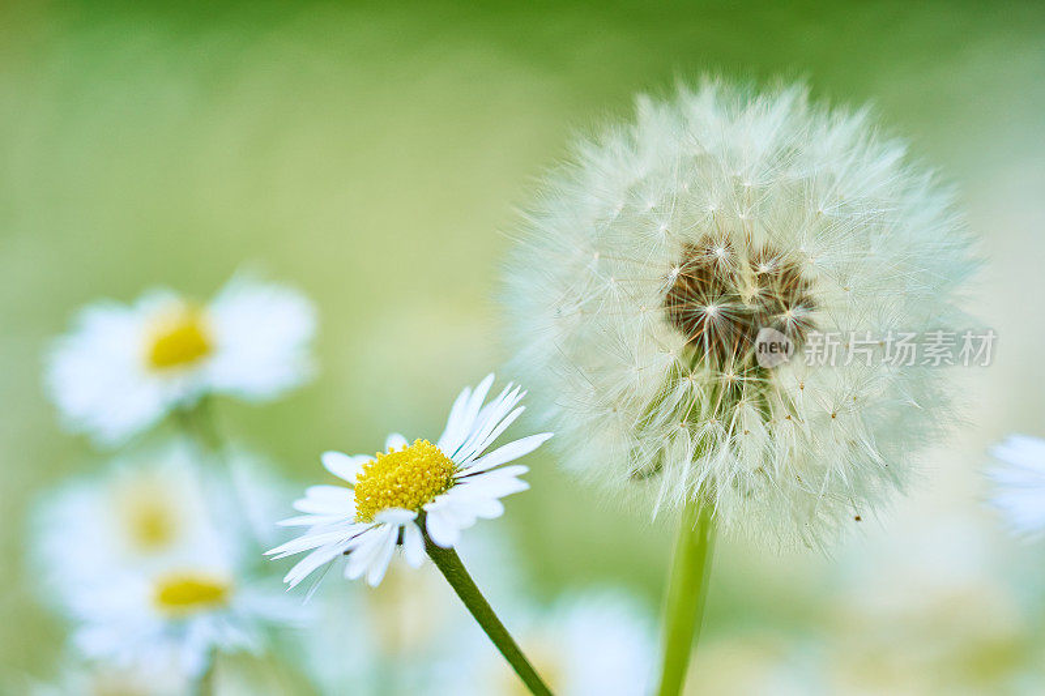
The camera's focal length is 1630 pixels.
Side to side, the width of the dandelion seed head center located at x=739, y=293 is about 15 mm.
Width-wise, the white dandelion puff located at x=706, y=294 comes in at 46 mm.
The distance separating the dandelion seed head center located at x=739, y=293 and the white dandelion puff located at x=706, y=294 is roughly 4 mm.
